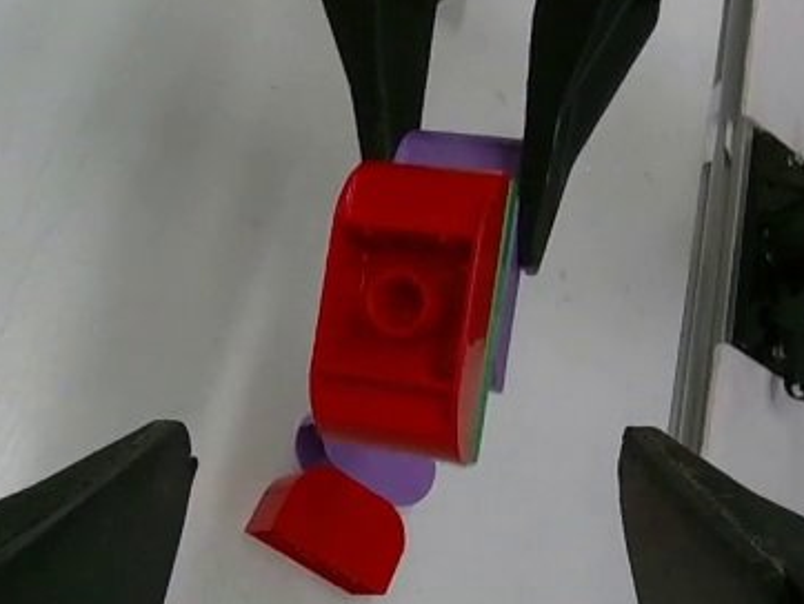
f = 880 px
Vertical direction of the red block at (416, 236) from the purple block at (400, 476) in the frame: up
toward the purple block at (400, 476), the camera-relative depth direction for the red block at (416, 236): farther
